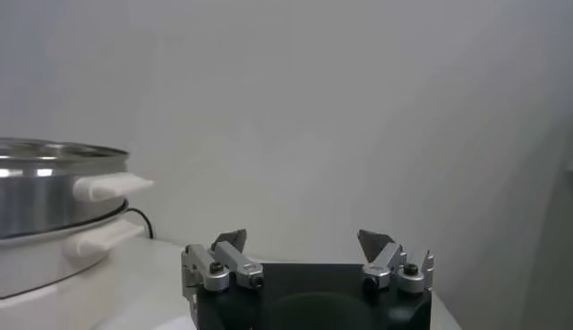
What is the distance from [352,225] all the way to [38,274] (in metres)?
0.519

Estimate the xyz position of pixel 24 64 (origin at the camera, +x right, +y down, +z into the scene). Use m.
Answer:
(-0.656, -0.252, 0.721)

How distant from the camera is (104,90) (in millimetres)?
695

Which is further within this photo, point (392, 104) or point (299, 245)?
point (299, 245)

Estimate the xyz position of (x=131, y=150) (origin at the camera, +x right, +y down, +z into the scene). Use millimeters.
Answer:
(-379, -38, 697)

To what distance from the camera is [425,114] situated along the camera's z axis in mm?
598

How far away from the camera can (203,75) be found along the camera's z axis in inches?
25.77

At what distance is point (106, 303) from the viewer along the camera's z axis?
1.239ft

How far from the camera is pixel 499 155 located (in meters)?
0.589

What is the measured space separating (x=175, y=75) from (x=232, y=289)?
24.96 inches

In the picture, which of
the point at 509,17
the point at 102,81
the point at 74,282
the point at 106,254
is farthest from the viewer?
the point at 102,81

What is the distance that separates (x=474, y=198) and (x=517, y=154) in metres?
0.118

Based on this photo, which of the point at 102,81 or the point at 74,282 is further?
the point at 102,81

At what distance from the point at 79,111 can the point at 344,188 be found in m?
0.661

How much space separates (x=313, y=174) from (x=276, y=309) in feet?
1.705

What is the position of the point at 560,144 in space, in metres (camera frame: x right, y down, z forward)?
(0.531, -0.042, 0.572)

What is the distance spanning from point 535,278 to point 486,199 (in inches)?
7.49

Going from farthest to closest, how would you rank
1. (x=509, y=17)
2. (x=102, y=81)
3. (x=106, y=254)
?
1. (x=102, y=81)
2. (x=509, y=17)
3. (x=106, y=254)

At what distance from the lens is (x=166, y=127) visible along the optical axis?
678 mm

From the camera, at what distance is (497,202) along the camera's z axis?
59.7cm

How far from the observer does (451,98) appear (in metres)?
0.589

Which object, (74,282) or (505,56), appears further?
(505,56)

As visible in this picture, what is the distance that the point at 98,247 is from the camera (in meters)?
0.307
